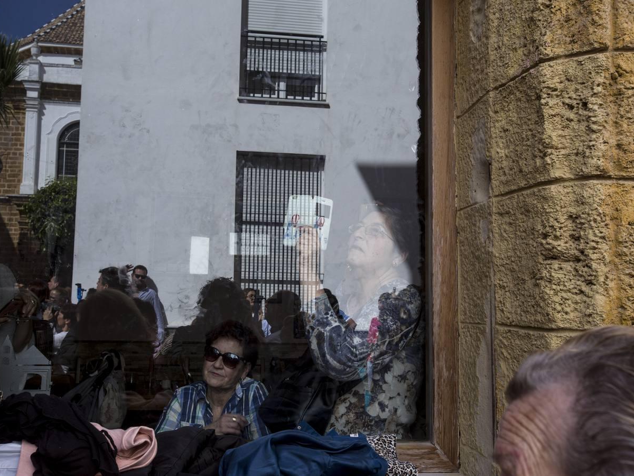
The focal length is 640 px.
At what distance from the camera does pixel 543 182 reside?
1904mm

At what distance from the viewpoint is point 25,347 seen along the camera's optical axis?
2.60m

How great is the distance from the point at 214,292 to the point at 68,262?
63 centimetres

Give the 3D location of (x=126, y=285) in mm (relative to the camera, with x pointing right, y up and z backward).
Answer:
(-842, -209, -2810)

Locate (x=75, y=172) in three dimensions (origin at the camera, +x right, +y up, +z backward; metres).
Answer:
(-1.06, 0.29, -2.80)

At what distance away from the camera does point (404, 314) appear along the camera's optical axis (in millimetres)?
2798

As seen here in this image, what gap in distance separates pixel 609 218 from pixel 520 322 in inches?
16.0

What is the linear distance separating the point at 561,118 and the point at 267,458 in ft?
4.53

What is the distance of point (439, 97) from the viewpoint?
2663mm

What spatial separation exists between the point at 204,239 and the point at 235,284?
0.25m

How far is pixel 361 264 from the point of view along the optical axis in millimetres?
2889

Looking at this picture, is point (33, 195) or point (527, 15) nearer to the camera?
point (527, 15)

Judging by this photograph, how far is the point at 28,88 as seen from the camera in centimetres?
272

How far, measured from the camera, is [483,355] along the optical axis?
226 centimetres

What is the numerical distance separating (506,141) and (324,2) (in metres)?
1.38

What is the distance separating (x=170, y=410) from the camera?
2682 millimetres

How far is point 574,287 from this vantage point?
182 cm

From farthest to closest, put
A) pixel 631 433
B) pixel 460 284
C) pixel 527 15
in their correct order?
pixel 460 284, pixel 527 15, pixel 631 433

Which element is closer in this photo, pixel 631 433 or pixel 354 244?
pixel 631 433

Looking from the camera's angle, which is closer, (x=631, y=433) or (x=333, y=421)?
(x=631, y=433)

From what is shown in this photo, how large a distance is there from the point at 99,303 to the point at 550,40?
205 centimetres

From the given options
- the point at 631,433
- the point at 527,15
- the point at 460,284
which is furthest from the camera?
the point at 460,284

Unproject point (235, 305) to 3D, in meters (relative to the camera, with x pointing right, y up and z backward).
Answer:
(-0.36, -0.30, -2.81)
